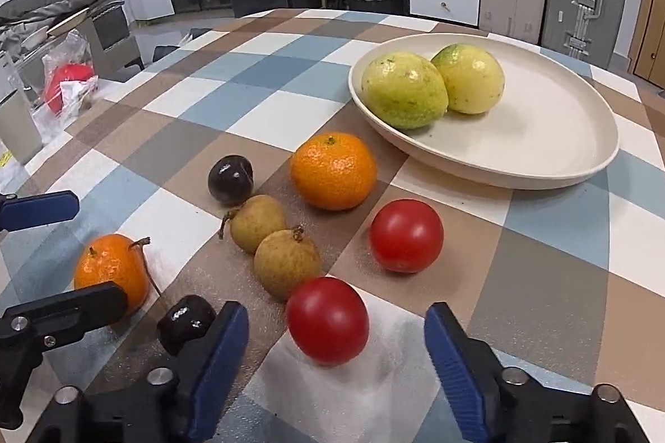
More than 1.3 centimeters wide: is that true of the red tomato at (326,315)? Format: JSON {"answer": true}
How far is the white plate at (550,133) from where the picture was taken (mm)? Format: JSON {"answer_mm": 201}
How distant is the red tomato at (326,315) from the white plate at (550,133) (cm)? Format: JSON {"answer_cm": 20.1}
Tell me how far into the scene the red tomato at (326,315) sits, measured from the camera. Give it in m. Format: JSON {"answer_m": 0.112}
